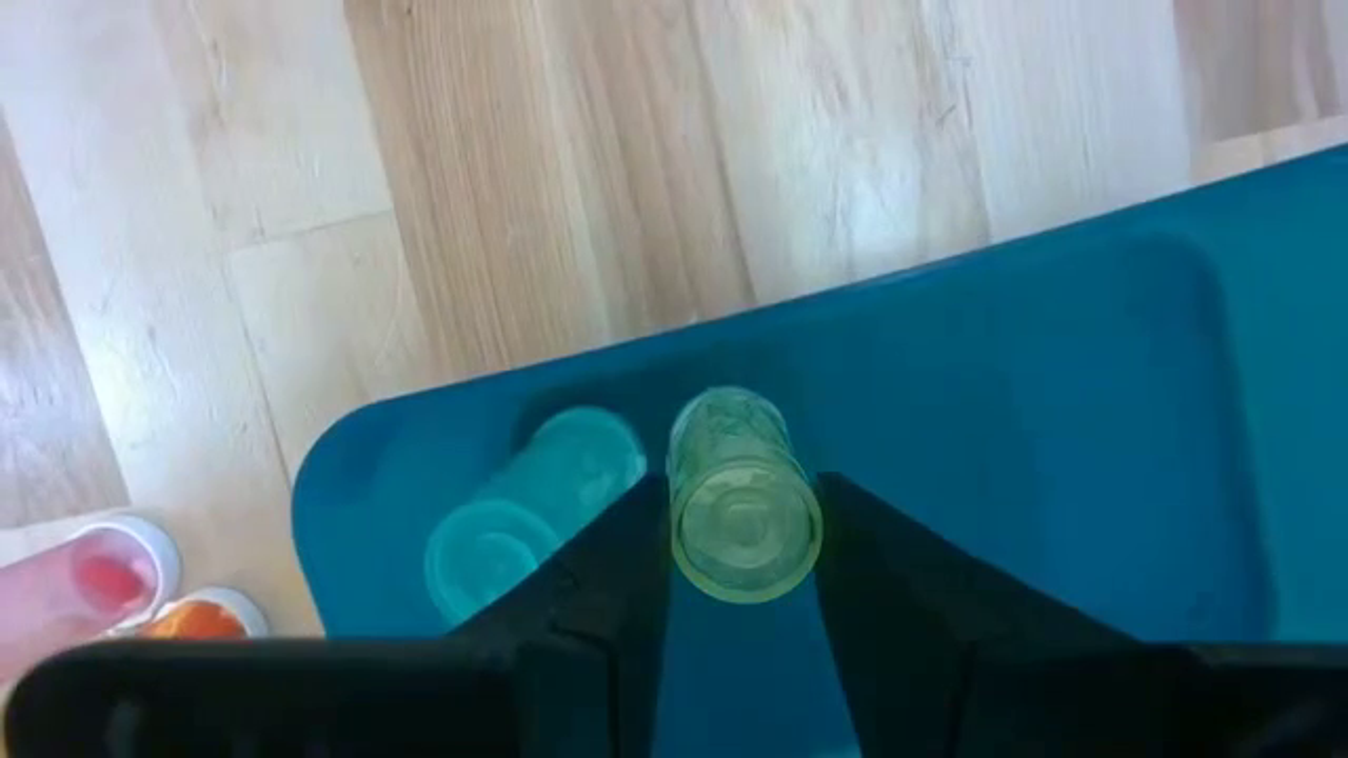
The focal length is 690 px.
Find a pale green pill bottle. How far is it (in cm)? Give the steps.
Position in the image: (742, 506)
Edge pixels: (670, 498), (813, 491)
Size in pixels = sqrt((813 - 670)^2 + (498 - 491)^2) = 143 px
Actual size: about 2.0 cm
Distance = focal length * actual size / size in pixels = 690 * 2.0 / 143 = 9.7 cm
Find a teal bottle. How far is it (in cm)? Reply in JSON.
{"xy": [529, 533], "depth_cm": 10.0}
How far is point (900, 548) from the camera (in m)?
0.079
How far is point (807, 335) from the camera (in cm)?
15.6
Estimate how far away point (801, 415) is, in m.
0.159
